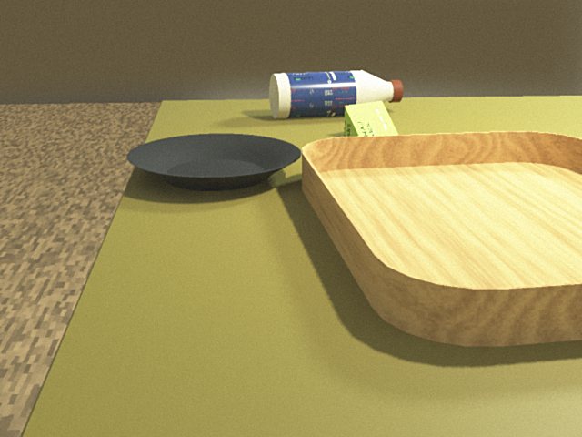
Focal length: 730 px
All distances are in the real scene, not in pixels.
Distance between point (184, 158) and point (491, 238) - 33.3 centimetres
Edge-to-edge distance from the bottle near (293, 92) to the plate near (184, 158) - 16.7 centimetres
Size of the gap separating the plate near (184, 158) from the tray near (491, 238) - 0.4 centimetres
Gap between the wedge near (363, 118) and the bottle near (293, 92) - 7.6 centimetres
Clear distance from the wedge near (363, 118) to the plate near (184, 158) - 12.5 centimetres
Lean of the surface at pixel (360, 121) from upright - 42°
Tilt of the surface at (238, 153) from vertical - 63°
